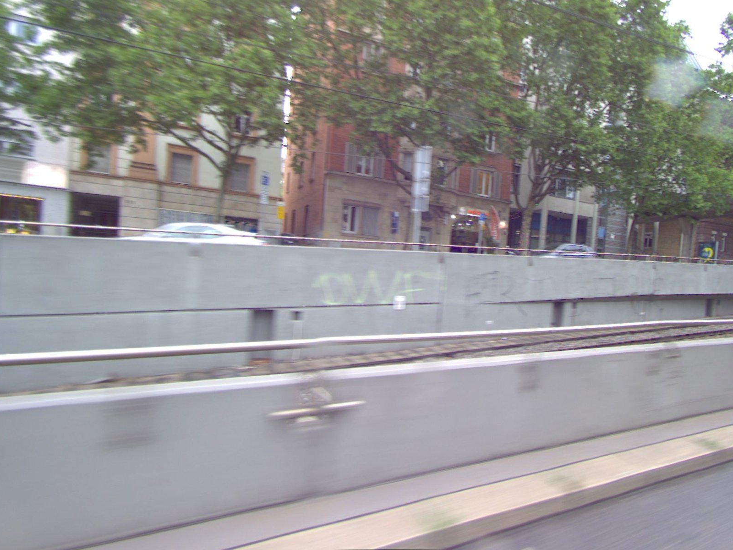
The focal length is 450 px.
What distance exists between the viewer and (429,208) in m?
33.0

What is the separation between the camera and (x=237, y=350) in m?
10.7

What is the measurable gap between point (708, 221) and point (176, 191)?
50.5 m

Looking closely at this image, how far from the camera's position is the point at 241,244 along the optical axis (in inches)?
418

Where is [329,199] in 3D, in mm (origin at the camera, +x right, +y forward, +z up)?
(-2396, 30106, 4782)

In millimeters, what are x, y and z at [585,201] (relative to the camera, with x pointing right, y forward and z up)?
(19477, 38969, 6255)

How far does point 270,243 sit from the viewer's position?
13312mm

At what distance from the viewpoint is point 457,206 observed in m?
33.7

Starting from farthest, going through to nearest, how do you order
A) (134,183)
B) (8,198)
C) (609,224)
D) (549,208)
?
(609,224), (549,208), (8,198), (134,183)

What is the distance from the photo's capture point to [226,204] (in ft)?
91.3

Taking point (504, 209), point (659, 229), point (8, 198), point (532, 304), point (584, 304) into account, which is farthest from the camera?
point (659, 229)

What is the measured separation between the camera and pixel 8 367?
8981mm

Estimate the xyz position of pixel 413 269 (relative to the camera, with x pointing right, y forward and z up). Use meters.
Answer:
(1.33, 12.66, 0.15)

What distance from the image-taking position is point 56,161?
80.5 feet

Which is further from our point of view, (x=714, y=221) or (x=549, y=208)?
(x=714, y=221)

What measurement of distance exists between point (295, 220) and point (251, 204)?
30.6ft

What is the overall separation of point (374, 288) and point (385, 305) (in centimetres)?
57

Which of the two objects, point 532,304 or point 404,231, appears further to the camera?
point 404,231

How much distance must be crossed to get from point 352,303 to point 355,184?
1994 cm

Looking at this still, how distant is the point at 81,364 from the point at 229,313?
2.97m

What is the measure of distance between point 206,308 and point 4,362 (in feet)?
11.9

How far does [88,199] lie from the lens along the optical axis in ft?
97.1

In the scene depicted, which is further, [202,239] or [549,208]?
[549,208]
